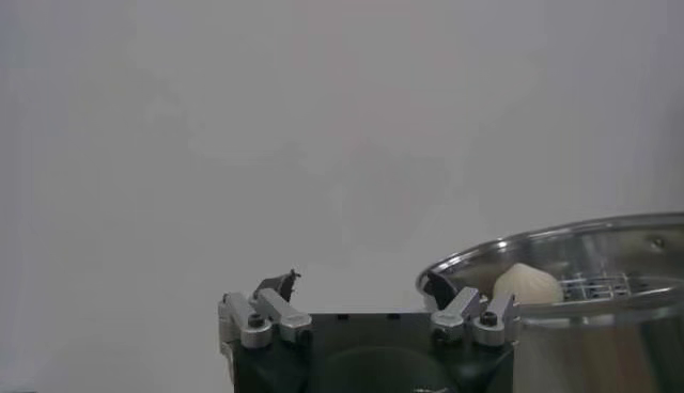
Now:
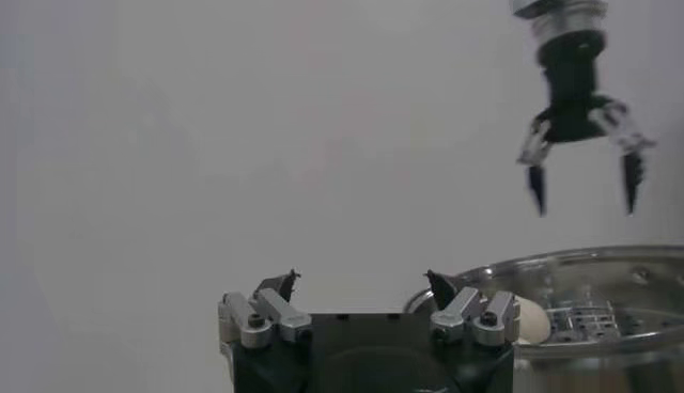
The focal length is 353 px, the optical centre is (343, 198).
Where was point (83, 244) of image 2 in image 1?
[104, 226]
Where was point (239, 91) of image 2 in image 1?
[249, 72]
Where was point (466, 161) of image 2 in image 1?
[478, 138]
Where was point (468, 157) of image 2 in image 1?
[480, 133]
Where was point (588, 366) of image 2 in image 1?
[601, 323]
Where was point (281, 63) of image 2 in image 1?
[290, 43]
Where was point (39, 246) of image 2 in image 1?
[63, 229]
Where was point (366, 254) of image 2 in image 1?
[378, 232]
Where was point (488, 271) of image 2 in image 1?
[501, 244]
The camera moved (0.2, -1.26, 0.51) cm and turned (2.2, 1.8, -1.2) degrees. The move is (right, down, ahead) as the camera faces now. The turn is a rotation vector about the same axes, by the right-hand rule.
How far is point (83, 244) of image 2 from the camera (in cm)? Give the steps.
Same point in image 1: (104, 226)
Lens distortion: small
Corrected for the turn = (104, 226) rotated by (-2.2, -1.8, 1.2) degrees = (86, 235)
Shift in y = 235 - 244 = -9 px, too small to triangulate
Depth by eye: about 54.5 cm
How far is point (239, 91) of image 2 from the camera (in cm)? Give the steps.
Same point in image 1: (249, 72)
Lens distortion: small
Corrected for the turn = (249, 72) rotated by (-2.2, -1.8, 1.2) degrees = (241, 84)
Shift in y = 84 - 91 = -7 px, too small to triangulate
Depth by eye: about 59.8 cm
